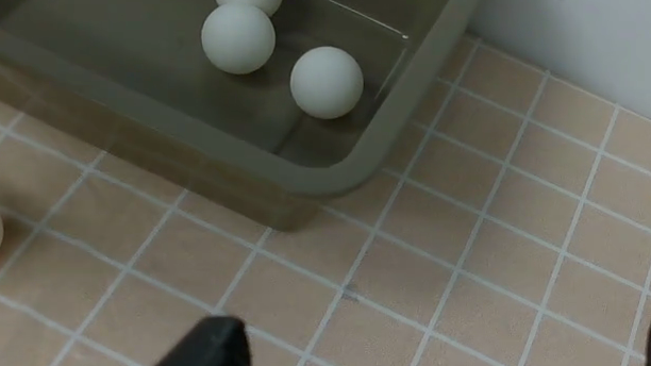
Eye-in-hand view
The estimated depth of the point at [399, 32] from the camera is 0.60 metres.
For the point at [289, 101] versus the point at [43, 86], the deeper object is the point at [289, 101].
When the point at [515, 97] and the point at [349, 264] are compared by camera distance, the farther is the point at [515, 97].
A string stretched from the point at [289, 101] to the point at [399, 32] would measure 0.09 metres.
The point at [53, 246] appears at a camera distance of 0.48 metres.
